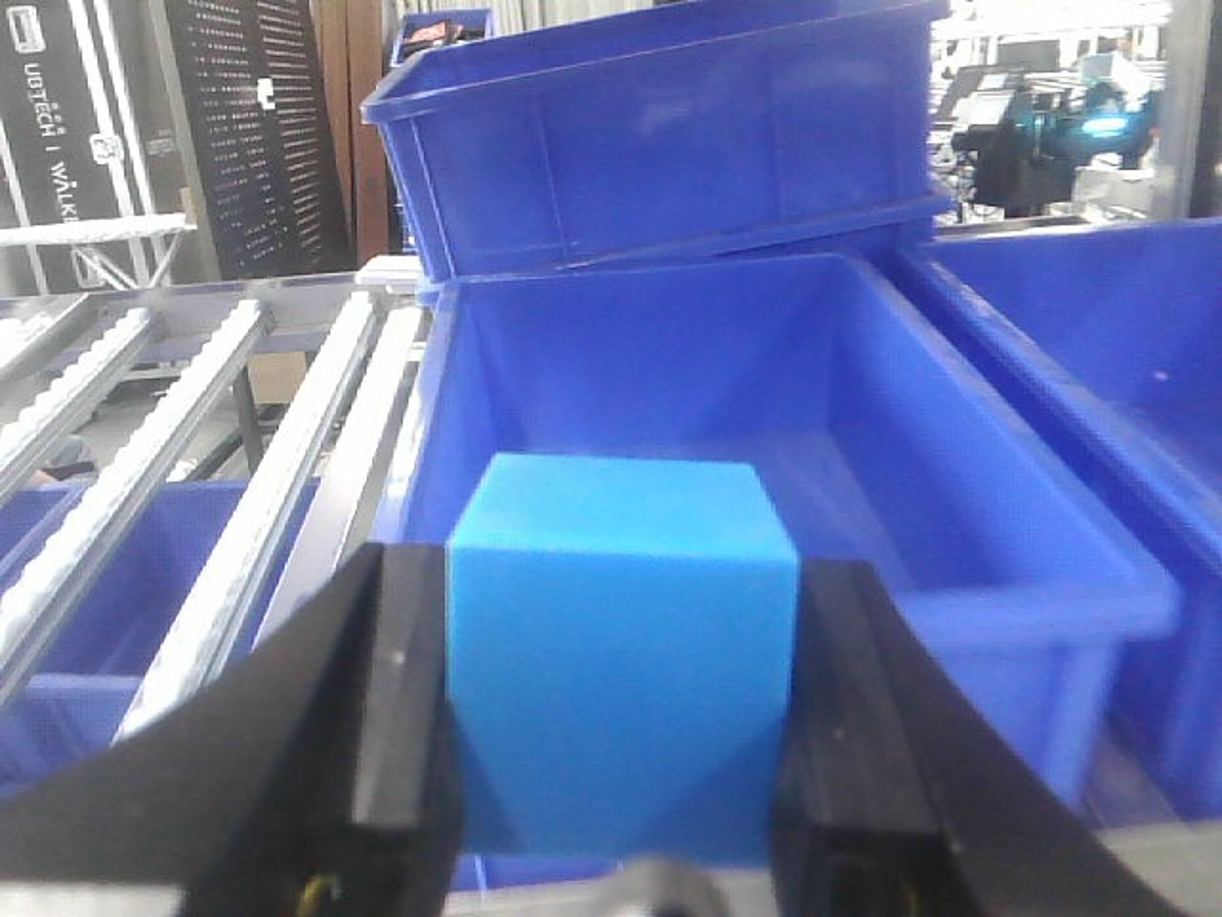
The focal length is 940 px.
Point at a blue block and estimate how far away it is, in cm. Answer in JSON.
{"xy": [625, 587], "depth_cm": 9.4}
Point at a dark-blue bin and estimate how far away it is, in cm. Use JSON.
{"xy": [795, 367], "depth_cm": 80.5}
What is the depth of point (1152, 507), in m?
0.454
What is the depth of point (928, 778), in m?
0.077
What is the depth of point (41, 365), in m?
1.088
